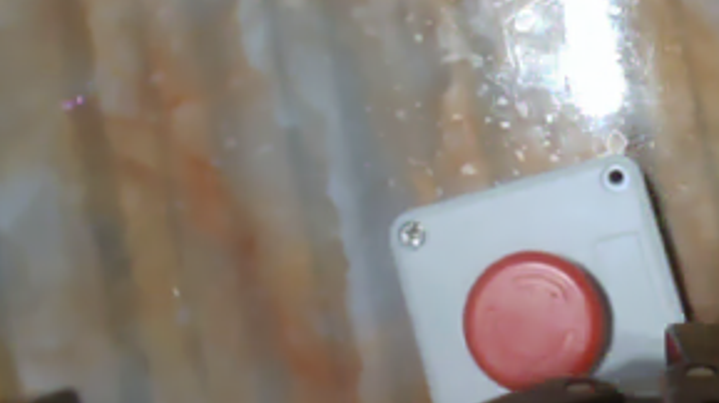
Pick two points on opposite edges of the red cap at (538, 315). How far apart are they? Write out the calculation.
Physical span ~ 3.5 cm
Endpoints: (467, 332), (605, 301)
Span in pixels = sqrt((605 - 467)**2 + (332 - 301)**2) = 141 px
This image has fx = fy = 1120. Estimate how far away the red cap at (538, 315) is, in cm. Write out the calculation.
Distance from the camera = focal length * physical span / span in pixels = 1120 * 3.5 / 141 = 27.8 cm
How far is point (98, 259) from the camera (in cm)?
38.7
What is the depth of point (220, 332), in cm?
38.2
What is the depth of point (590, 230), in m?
0.302
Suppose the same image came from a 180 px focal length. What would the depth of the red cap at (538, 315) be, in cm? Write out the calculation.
Distance from the camera = focal length * physical span / span in pixels = 180 * 3.5 / 141 = 4.5 cm
